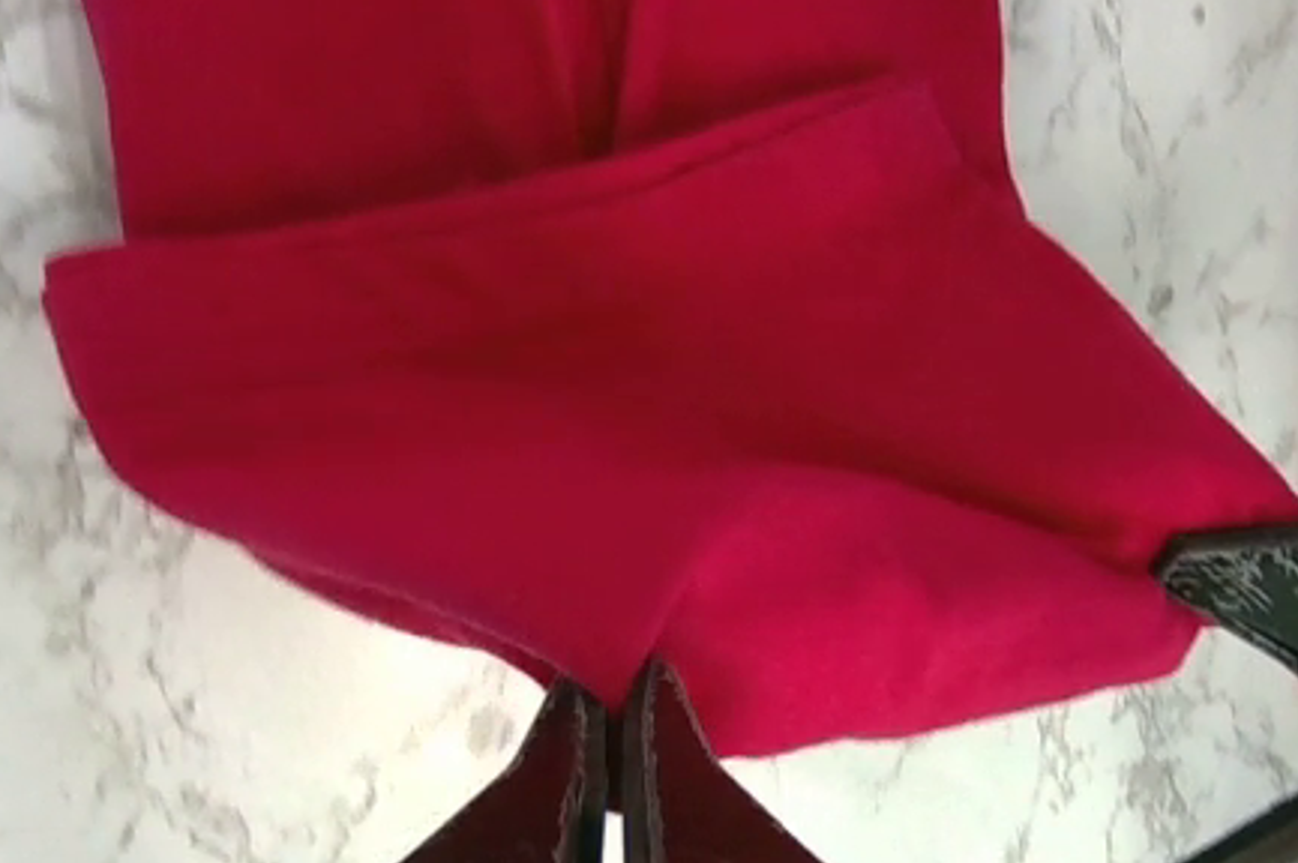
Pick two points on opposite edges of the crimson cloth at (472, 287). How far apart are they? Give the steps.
Actual span ≈ 21.2 cm
Endpoints: (49, 287), (1098, 287)
Apparent span = 1098 - 49 = 1049 px
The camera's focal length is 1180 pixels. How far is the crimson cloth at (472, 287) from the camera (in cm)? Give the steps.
Distance = focal length × actual span / apparent span = 1180 × 21.2 / 1049 = 23.8 cm
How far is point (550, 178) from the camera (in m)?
0.231
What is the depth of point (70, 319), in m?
0.207
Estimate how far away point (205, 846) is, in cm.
26.1
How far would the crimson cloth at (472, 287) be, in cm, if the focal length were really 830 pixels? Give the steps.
Distance = focal length × actual span / apparent span = 830 × 21.2 / 1049 = 16.8 cm
